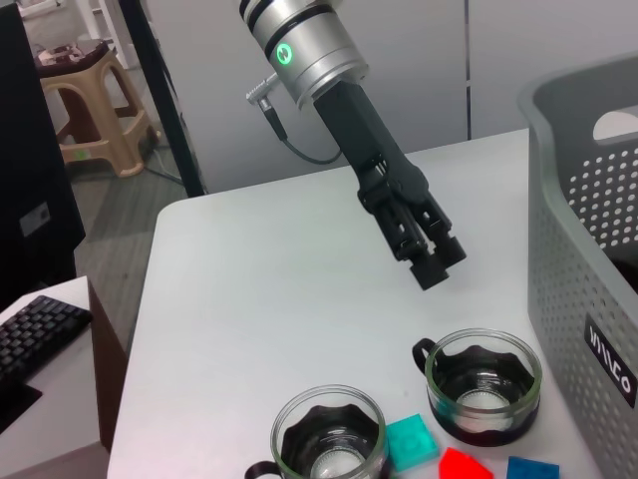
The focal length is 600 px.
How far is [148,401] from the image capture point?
50.1cm

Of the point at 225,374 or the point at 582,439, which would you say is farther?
the point at 225,374

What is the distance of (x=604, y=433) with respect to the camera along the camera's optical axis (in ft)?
1.19

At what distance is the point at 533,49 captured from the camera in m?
0.80

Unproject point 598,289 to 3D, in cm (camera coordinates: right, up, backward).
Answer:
(14.3, -2.4, -31.8)

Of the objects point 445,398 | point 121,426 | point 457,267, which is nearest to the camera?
point 445,398

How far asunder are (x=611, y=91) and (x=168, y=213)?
49.6 cm

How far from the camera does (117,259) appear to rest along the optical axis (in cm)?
192.0

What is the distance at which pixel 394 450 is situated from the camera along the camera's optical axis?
0.41m

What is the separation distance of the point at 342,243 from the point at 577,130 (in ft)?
0.86

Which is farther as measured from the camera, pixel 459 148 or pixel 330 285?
pixel 459 148

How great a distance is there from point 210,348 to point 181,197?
5.582 ft

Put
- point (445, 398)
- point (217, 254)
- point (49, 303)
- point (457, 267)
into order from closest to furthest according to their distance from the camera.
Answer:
point (445, 398) → point (457, 267) → point (217, 254) → point (49, 303)

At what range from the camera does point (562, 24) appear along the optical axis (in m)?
0.79

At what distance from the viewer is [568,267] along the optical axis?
0.36 m

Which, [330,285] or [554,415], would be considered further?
[330,285]

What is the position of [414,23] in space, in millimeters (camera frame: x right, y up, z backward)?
(113, 278, -769)

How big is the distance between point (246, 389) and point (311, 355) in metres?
0.06

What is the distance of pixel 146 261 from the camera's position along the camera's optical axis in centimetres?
188.4

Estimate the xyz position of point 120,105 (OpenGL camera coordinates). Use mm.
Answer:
(-850, 573, -2529)

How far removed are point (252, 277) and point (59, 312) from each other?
0.43 meters

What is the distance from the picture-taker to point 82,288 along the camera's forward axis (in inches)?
37.75

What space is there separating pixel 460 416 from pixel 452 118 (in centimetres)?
54.3
